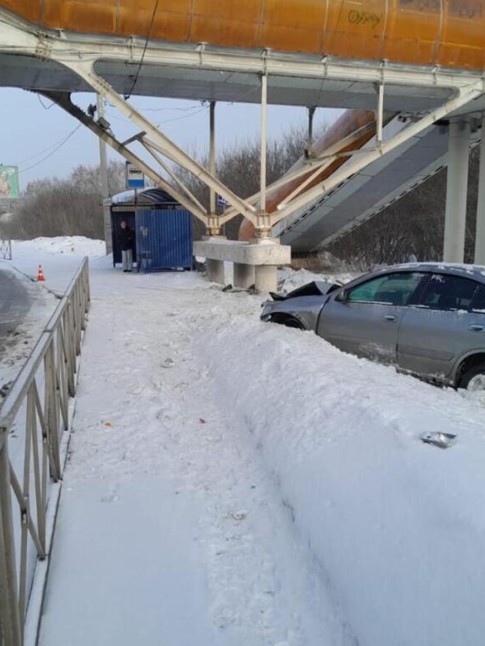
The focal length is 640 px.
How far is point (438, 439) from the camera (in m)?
4.06
